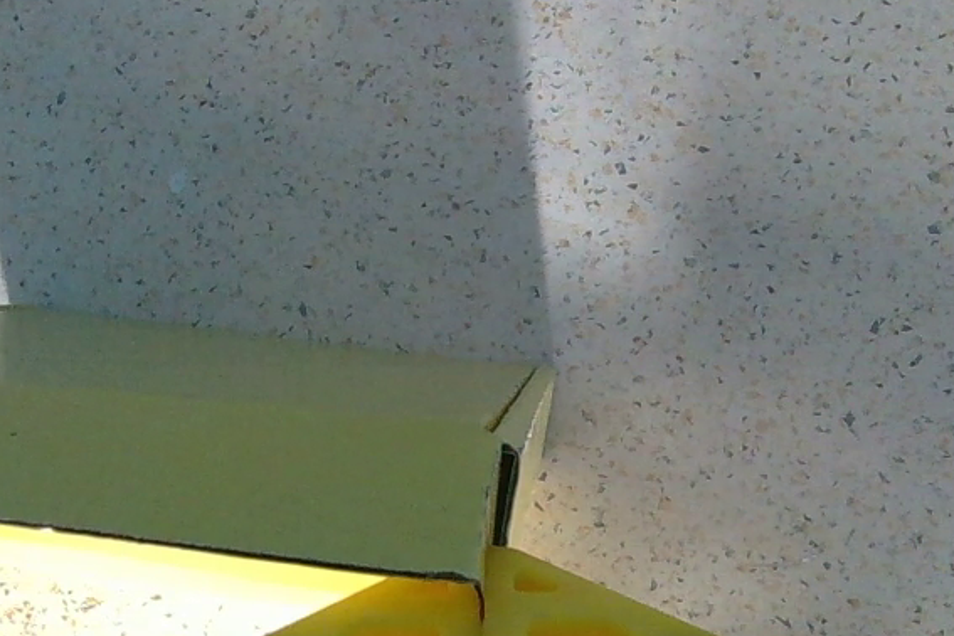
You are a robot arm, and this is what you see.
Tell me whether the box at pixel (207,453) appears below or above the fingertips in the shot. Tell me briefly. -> The box at pixel (207,453) appears above the fingertips in the shot.
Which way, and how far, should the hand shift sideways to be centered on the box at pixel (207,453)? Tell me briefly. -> 0.046 m left, roughly.
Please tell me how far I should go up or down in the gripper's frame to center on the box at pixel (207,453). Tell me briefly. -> 0.006 m up.
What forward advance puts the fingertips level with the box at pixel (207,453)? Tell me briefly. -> 0.022 m forward.
